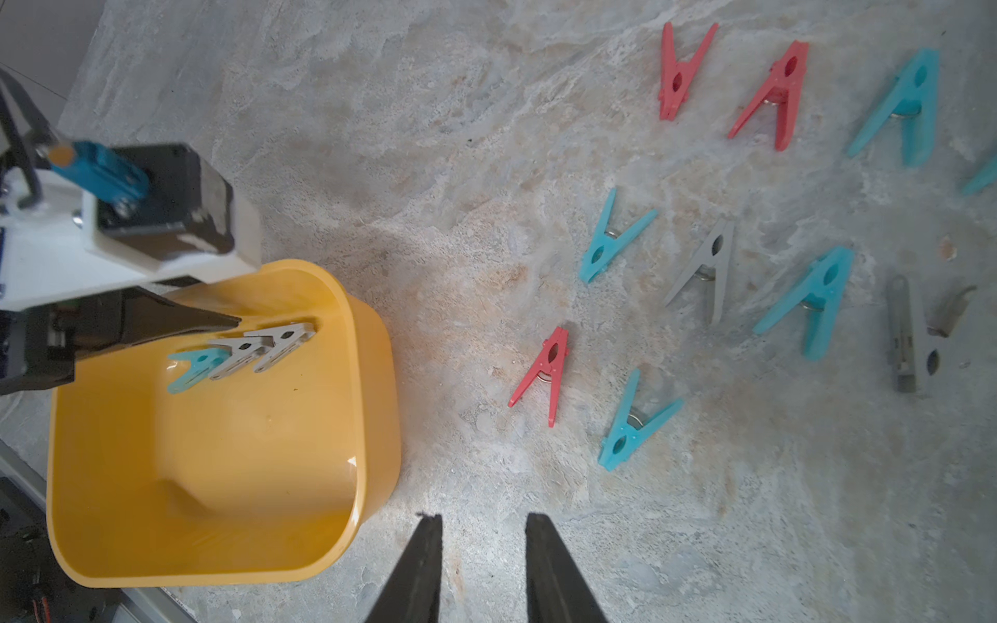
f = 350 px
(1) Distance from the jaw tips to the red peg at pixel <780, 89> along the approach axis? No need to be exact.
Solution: Looks like 17 cm.
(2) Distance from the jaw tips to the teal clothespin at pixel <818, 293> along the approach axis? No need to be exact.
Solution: Looks like 11 cm.
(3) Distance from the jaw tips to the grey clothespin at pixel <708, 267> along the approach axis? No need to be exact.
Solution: Looks like 13 cm.
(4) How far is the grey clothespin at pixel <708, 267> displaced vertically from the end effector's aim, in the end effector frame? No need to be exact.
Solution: Around 3 cm up, I think.
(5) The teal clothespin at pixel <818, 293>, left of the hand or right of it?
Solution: The answer is right.
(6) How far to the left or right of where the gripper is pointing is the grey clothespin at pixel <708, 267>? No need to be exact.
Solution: That's 12 cm right.
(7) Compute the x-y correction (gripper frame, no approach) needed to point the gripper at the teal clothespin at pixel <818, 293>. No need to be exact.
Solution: Move the gripper 17 cm right and 2 cm up.
